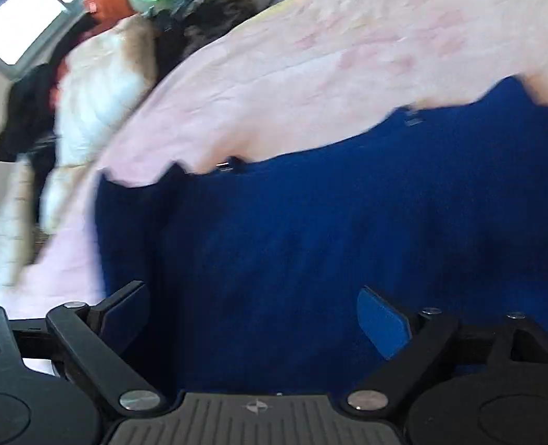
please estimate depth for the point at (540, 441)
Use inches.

1.7 in

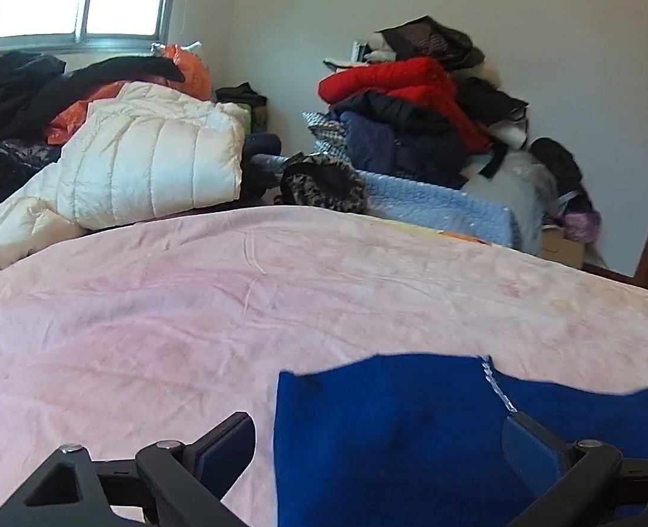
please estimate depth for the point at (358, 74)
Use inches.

67.7 in

